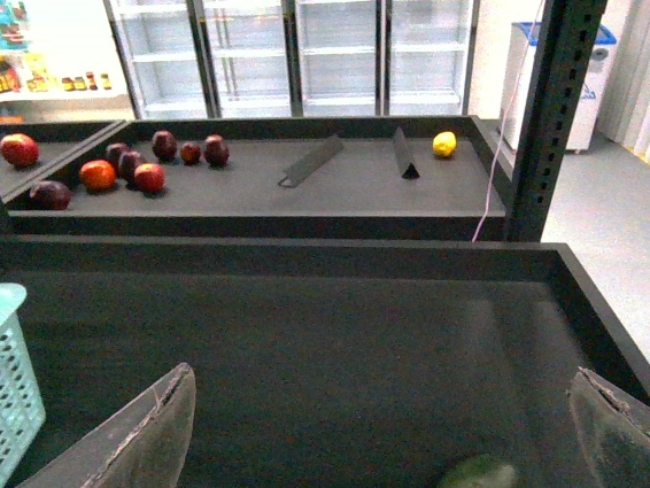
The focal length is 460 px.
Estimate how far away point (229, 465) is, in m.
0.530
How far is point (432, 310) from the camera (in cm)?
76.8
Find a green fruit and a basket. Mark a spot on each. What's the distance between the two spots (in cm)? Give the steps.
Green fruit: pixel (473, 486), depth ≈ 46.0 cm
Basket: pixel (0, 392), depth ≈ 47.3 cm
Offset across the image ≈ 49.8 cm
Depth offset = 47.3 − 46.0 = 1.3 cm
Total distance = √(offset across the image² + depth offset²) = √(49.8² + 1.3²) = 49.8 cm
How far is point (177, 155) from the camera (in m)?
1.447
